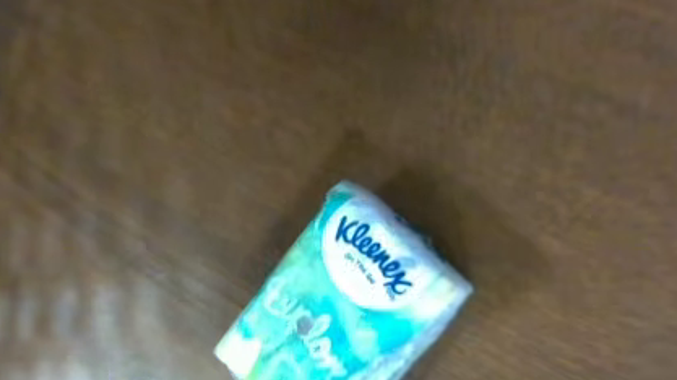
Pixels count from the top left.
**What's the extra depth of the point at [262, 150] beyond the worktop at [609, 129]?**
Approximately 4.7 cm.

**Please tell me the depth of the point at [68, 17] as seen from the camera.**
26.2 cm or so.

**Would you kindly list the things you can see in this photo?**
I can see a packet of tissues and a brown surface.

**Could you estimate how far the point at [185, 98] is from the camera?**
About 22.7 cm.

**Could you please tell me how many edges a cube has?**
Twelve edges

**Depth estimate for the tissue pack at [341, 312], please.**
15.5 cm or so.

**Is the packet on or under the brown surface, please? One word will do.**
On

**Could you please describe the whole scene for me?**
A small packet of Kleenex tissues with a teal and white wrapper lies at an angle on a brown surface. The picture is rather blurry, and there is a pale, shiny patch on the surface toward the lower left.

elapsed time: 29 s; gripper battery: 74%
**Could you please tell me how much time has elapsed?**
29 seconds

